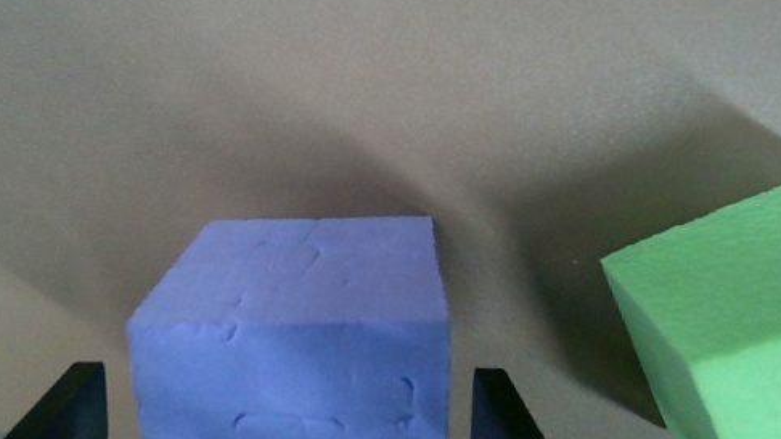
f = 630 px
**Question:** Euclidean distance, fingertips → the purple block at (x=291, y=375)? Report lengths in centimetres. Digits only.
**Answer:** 5.2

